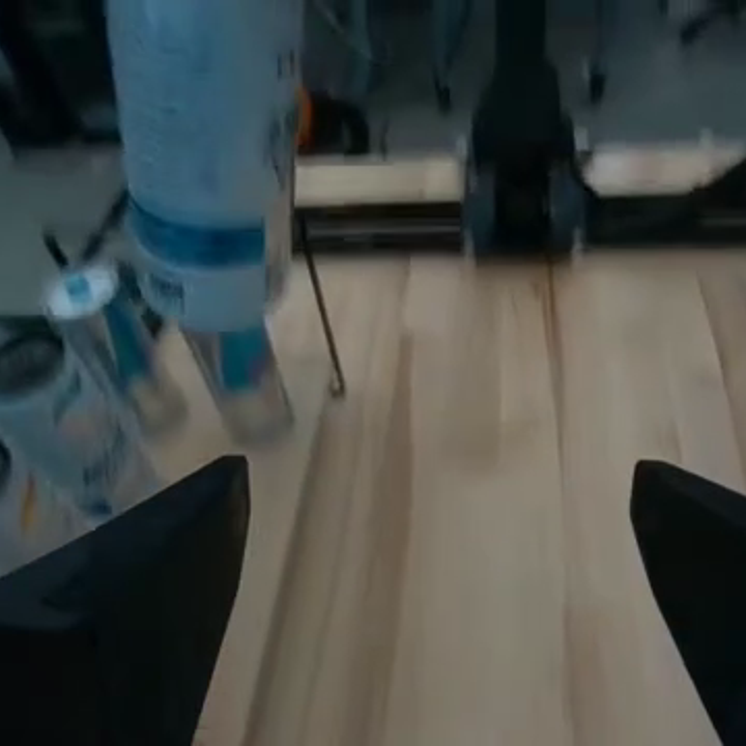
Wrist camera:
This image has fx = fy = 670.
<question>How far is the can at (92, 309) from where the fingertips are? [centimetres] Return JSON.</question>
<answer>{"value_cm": 38.9}</answer>
